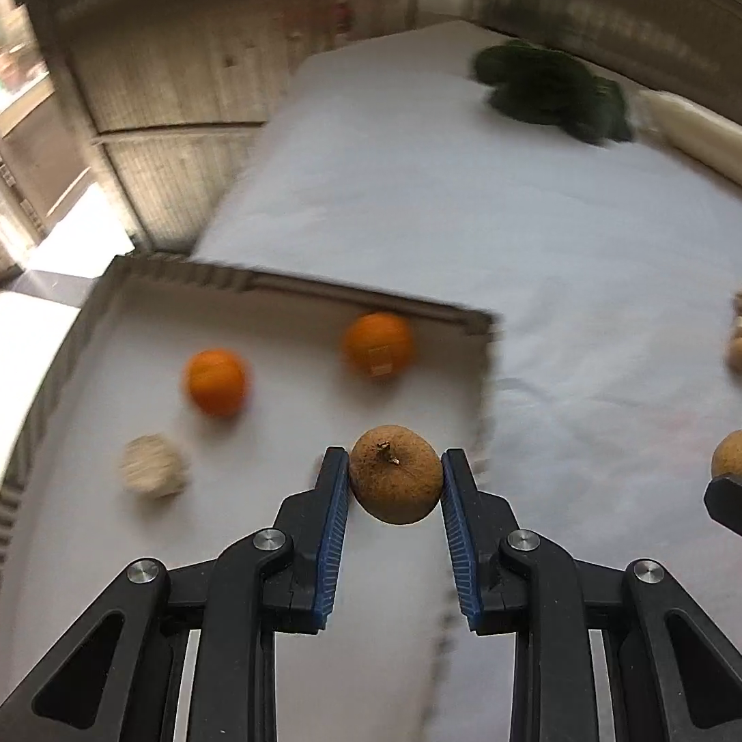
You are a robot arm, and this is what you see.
A point one quarter of the way from the small yellow-brown fruit at (x=740, y=454) toward the brown fruit at (x=396, y=472) lies on which side of the small yellow-brown fruit at (x=740, y=454), right or left? Answer: Left.
If one person said the small yellow-brown fruit at (x=740, y=454) is left of the brown fruit at (x=396, y=472) and another said the brown fruit at (x=396, y=472) is left of the small yellow-brown fruit at (x=740, y=454), which claim would be wrong, the second claim or the first claim? Answer: The first claim.
